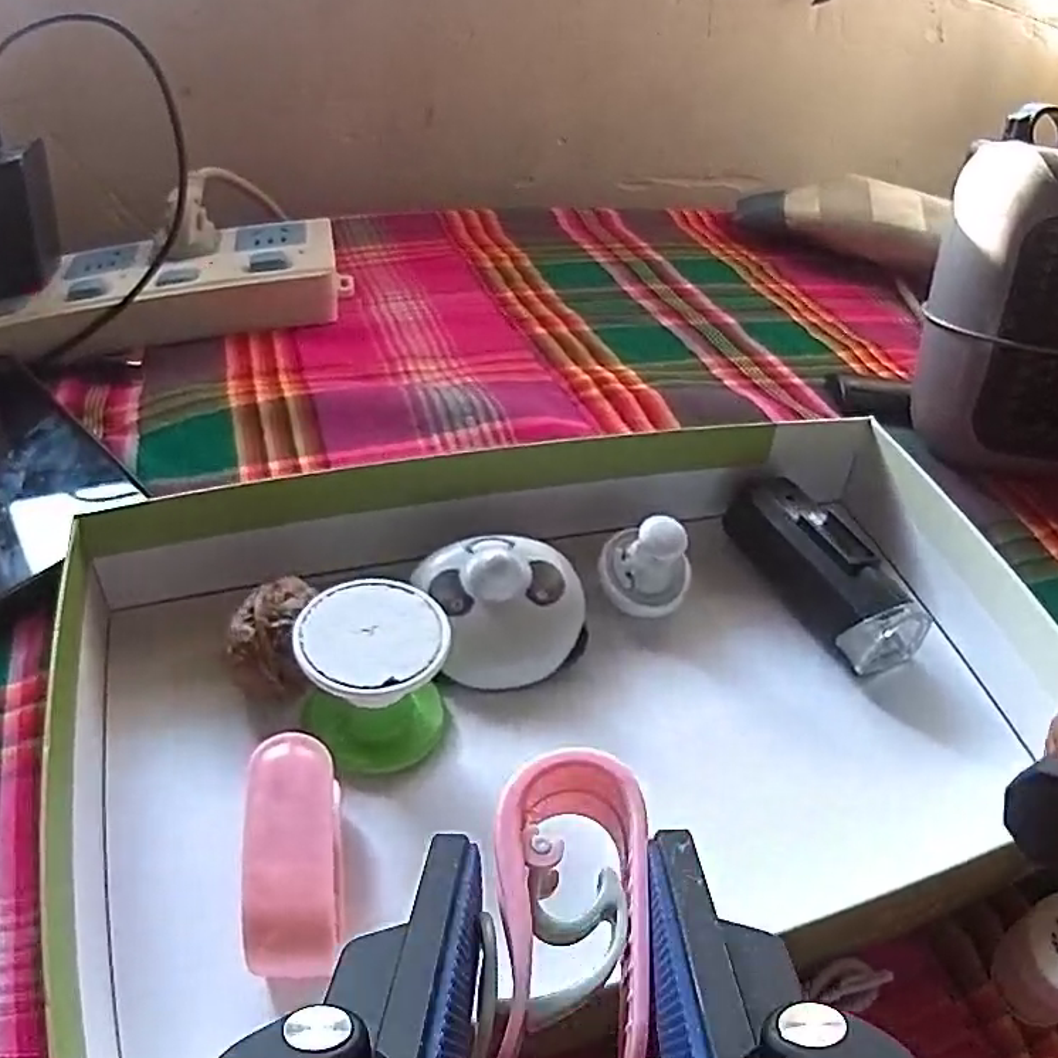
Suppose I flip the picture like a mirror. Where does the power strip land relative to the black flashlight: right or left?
right
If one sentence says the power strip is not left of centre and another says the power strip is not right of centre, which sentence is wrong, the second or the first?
the first
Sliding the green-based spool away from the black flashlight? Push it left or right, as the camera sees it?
left
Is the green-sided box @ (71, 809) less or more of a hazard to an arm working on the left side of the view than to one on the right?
more
